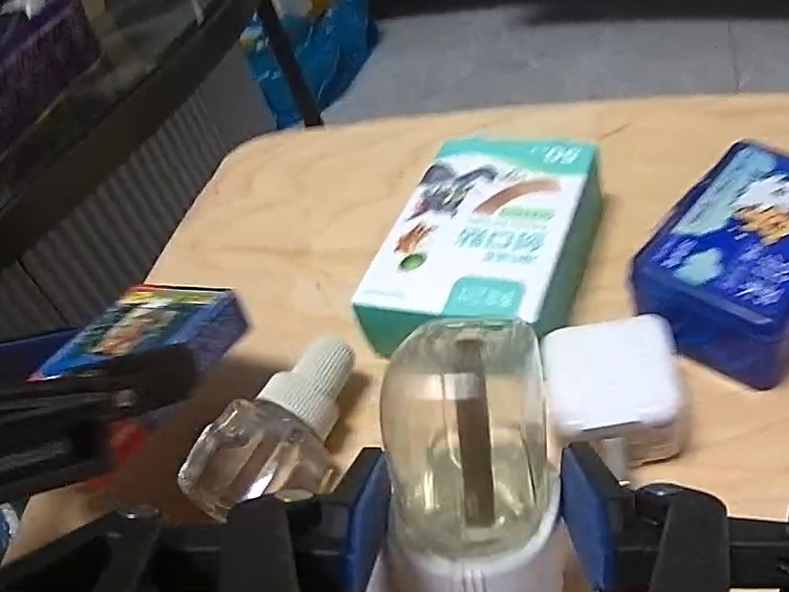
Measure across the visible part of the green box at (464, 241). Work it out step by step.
Physical span ≈ 8.9 cm
Edges: (377, 253), (598, 224)
Span in pixels = √((598 - 377)² + (253 - 224)²) = 223 px
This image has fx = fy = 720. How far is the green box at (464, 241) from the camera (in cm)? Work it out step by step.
Distance from the camera = focal length × physical span / span in pixels = 720 × 8.9 / 223 = 28.7 cm
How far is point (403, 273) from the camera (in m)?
0.262
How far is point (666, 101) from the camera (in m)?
0.358
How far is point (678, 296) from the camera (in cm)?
22.9
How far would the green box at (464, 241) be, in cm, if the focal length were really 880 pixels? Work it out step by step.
Distance from the camera = focal length × physical span / span in pixels = 880 × 8.9 / 223 = 35.1 cm
